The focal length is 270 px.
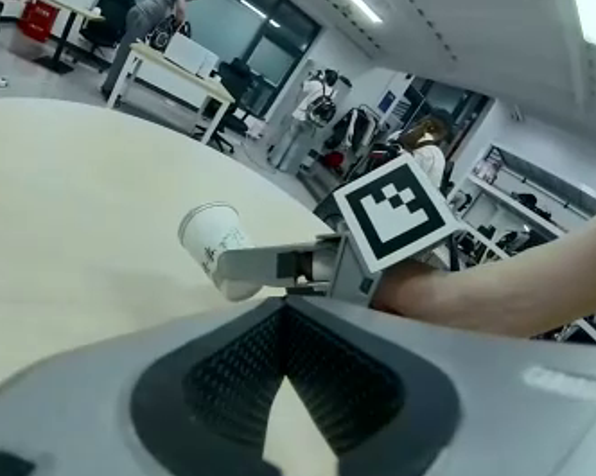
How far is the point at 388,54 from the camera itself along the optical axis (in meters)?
4.38

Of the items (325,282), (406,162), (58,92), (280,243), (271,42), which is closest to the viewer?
(406,162)

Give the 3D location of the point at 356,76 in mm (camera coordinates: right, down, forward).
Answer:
(1252, -3224, 4824)

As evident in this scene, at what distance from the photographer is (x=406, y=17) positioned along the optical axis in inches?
101.63

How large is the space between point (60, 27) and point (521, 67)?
252.90 inches

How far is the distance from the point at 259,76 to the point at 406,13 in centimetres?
289.8

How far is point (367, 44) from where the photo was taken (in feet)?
14.23

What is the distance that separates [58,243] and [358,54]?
5.84 m

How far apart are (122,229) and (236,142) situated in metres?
3.97

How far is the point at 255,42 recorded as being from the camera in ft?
13.17

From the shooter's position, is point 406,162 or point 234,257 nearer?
point 406,162

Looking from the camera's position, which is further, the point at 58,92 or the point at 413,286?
the point at 58,92

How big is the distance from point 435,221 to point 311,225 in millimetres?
634

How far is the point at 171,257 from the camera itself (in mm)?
367

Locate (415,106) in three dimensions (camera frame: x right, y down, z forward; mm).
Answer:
(2853, -2969, 5669)

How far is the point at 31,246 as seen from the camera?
223mm

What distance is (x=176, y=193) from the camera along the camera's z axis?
49.4 centimetres

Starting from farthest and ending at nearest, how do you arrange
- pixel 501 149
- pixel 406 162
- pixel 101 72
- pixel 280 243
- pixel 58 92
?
pixel 101 72 > pixel 501 149 > pixel 58 92 > pixel 280 243 > pixel 406 162

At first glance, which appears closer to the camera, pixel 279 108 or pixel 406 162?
pixel 406 162

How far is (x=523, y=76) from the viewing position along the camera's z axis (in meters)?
2.39

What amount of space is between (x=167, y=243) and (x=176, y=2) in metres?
2.77

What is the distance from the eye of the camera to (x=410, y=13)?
2.53m

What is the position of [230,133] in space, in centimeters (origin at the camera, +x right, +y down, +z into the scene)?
(-112.5, -171.2, 419.4)
